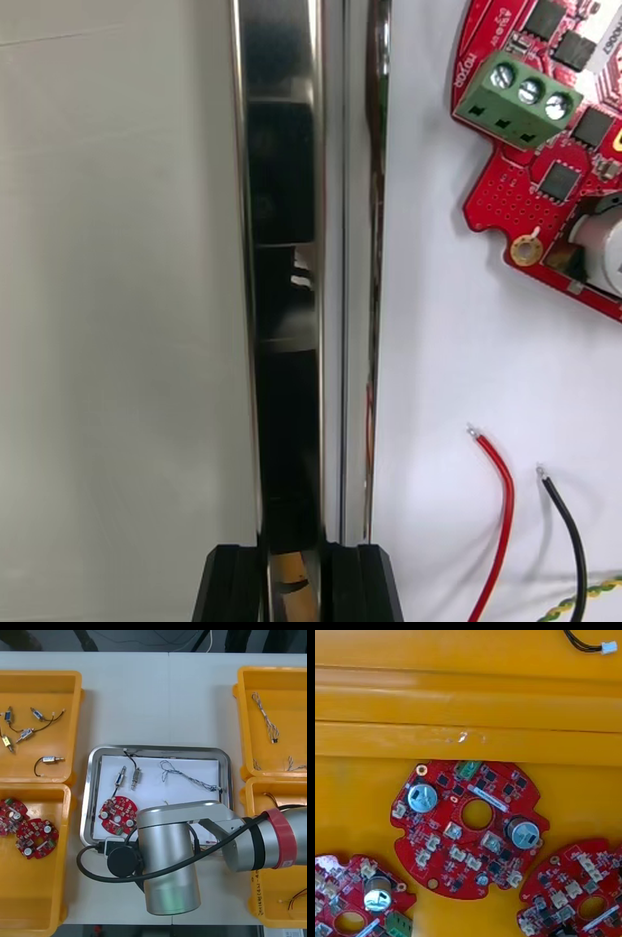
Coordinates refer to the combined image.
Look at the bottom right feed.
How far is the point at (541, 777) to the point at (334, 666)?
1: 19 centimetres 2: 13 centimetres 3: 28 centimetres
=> 2
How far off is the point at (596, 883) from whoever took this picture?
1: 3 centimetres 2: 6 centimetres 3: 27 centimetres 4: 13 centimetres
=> 3
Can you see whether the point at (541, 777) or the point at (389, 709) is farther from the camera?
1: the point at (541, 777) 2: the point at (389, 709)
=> 1
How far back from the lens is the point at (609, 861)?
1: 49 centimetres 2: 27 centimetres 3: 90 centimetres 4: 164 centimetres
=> 2
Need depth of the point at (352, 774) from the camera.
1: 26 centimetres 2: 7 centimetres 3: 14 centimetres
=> 1
